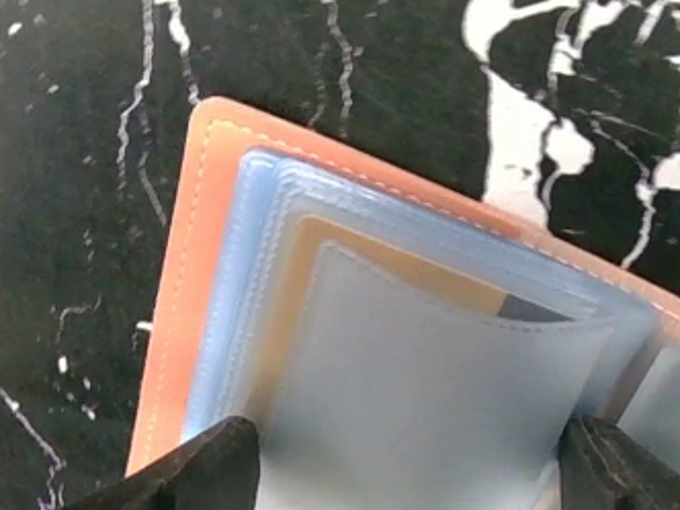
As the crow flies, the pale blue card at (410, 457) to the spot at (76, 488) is 10 cm.
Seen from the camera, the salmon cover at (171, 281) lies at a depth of 17 cm.
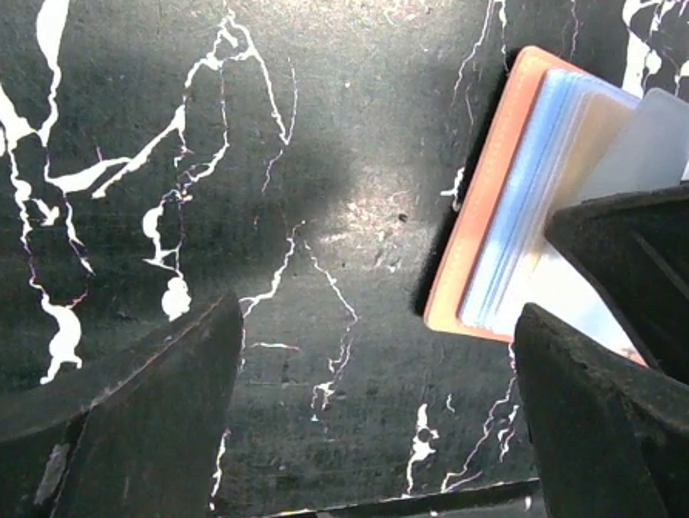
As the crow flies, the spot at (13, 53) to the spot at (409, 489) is 21 cm.
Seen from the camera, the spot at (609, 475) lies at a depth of 9 cm.
